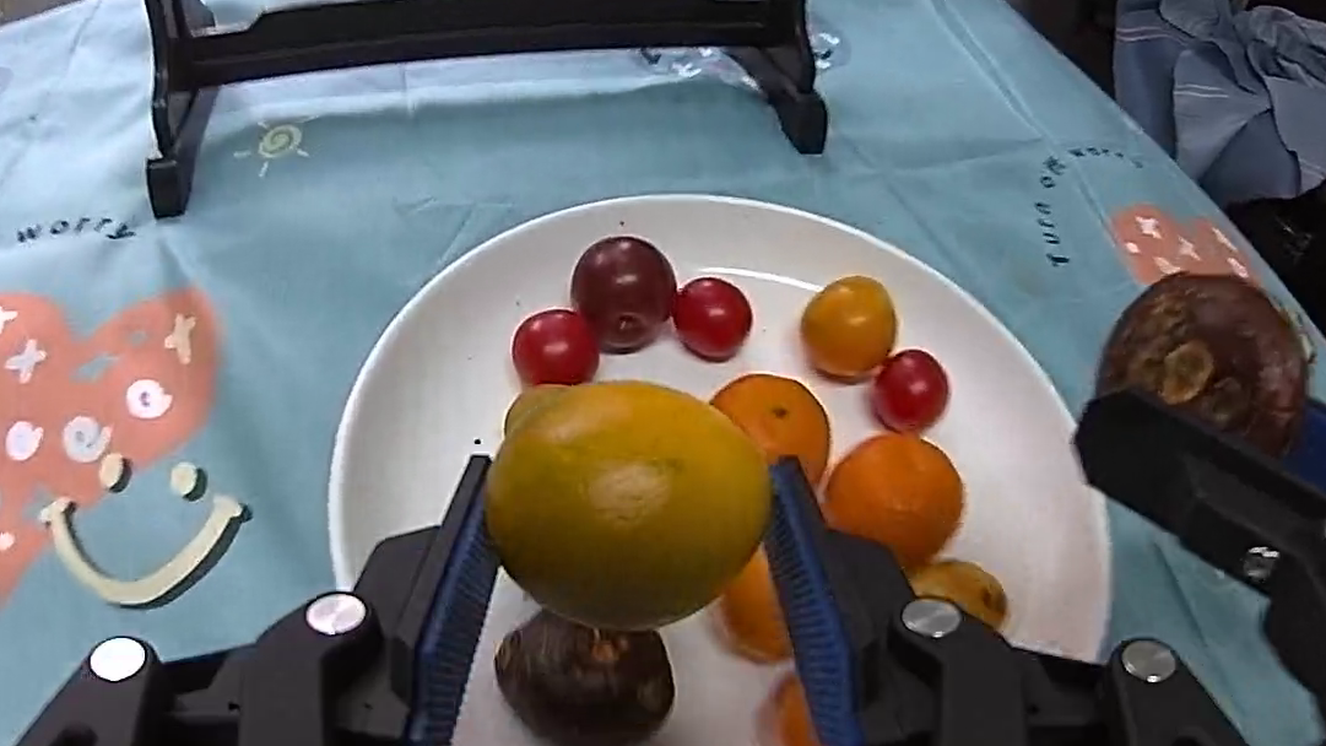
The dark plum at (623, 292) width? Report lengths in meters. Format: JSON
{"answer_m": 0.037}

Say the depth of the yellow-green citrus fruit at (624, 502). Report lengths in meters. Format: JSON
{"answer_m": 0.095}

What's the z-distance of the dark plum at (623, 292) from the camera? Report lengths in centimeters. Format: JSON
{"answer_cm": 26.4}

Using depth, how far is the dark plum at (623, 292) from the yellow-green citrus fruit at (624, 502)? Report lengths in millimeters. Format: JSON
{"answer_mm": 171}

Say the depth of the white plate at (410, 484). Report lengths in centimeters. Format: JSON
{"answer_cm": 22.3}

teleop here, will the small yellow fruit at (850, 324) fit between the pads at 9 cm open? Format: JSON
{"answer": true}

